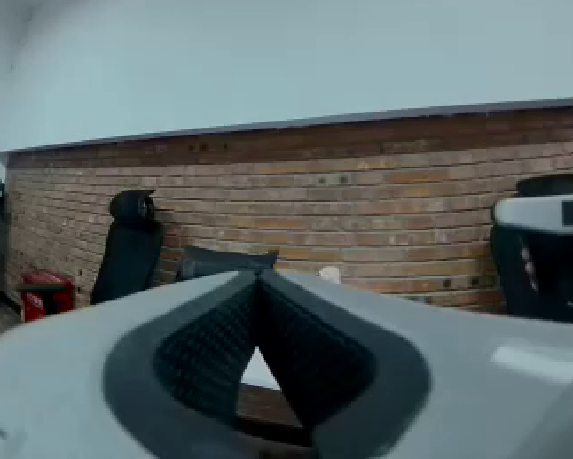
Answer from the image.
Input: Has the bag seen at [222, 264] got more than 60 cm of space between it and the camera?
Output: Yes
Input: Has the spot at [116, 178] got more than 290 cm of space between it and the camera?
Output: No
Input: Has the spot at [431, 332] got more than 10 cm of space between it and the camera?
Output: No
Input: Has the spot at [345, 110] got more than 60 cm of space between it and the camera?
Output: Yes
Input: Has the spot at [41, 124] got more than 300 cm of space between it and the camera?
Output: No
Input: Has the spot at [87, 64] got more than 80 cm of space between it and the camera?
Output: Yes
